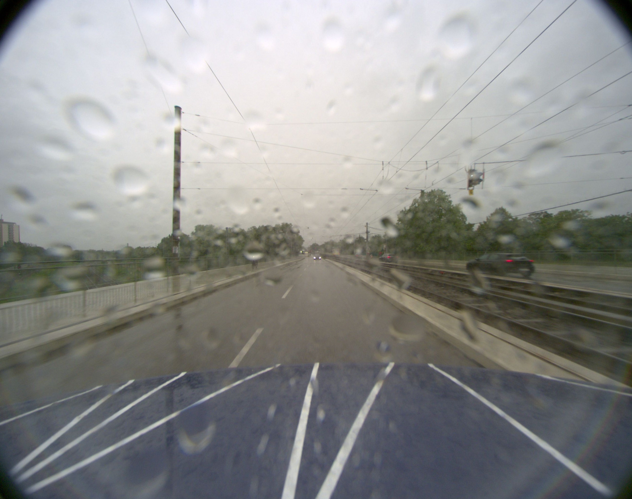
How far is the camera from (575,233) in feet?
140

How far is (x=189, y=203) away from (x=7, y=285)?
10.5 metres

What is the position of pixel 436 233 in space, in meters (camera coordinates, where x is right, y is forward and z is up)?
(22.33, 41.61, 3.42)

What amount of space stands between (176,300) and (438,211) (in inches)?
1859

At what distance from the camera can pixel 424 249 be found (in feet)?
135

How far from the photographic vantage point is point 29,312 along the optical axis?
6023 mm

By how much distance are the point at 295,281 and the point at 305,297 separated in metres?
4.72

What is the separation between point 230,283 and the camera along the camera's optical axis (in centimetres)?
1143

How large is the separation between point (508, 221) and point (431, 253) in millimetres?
22982

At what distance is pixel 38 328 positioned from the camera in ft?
15.7

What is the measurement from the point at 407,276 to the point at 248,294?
9.60 m

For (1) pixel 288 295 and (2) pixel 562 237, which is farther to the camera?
(2) pixel 562 237

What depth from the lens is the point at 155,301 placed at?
7233mm

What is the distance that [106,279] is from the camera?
9.64 meters

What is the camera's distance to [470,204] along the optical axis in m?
14.5

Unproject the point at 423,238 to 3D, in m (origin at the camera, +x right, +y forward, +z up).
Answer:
(20.52, 42.79, 2.63)

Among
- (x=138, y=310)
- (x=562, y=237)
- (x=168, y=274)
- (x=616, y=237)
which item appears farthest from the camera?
(x=616, y=237)

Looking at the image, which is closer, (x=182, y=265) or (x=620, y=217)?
(x=182, y=265)

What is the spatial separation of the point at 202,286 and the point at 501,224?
199 ft

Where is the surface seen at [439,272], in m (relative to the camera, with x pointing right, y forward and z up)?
(8.70, 15.86, -1.43)

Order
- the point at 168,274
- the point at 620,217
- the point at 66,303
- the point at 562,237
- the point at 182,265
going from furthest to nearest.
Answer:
the point at 620,217
the point at 562,237
the point at 182,265
the point at 168,274
the point at 66,303

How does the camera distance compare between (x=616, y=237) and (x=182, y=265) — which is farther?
(x=616, y=237)

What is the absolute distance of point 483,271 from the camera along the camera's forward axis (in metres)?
14.6
